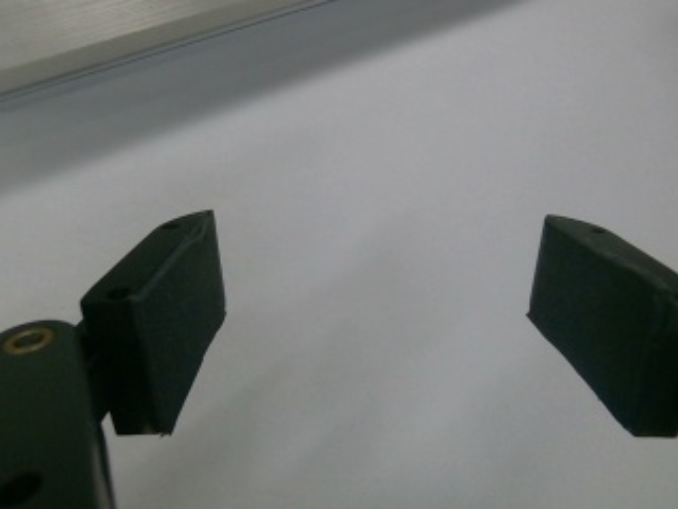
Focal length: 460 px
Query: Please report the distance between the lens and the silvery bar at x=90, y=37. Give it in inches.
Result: I'd say 7.7 in.
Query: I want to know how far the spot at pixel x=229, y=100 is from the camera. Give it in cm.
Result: It's roughly 20.8 cm from the lens.
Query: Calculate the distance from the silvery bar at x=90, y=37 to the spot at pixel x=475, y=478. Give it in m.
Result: Looks like 0.226 m.
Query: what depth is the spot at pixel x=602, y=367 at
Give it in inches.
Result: Roughly 3.3 in.
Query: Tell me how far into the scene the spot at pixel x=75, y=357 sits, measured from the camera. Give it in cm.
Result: Around 6.8 cm.
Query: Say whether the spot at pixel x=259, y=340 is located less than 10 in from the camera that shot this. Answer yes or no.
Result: yes
